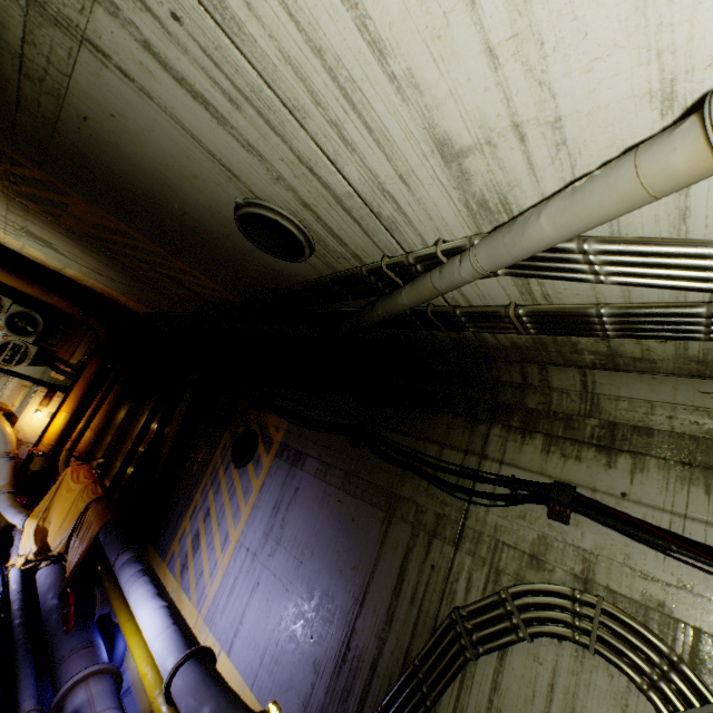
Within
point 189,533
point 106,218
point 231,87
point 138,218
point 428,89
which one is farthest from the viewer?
point 189,533

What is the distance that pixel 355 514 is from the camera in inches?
206

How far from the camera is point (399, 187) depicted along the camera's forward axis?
240 centimetres

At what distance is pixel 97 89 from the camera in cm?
261

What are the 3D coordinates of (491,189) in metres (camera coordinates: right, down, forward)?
(0.81, -1.00, 2.14)

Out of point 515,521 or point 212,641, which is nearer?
point 515,521

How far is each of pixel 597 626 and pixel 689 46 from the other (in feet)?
13.2

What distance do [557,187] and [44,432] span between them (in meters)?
14.0

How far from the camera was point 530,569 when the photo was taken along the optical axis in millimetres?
3662

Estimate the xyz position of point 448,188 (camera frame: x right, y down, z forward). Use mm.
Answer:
(583, -1063, 2260)

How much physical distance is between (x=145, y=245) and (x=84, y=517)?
6.69m

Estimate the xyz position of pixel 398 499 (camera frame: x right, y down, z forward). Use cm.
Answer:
(58, 197, 492)

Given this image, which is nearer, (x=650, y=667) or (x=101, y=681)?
(x=650, y=667)

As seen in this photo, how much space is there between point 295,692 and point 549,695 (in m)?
3.18

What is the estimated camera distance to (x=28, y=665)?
600 cm

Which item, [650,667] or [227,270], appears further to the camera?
[227,270]

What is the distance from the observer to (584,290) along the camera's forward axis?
8.75 ft

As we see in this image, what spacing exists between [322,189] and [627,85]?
73.6 inches

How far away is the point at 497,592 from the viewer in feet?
12.2

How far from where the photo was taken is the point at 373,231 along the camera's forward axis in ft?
9.69

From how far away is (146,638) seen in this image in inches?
199

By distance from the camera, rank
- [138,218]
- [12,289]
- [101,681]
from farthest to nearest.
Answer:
1. [12,289]
2. [101,681]
3. [138,218]

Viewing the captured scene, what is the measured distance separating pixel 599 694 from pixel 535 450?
6.85ft
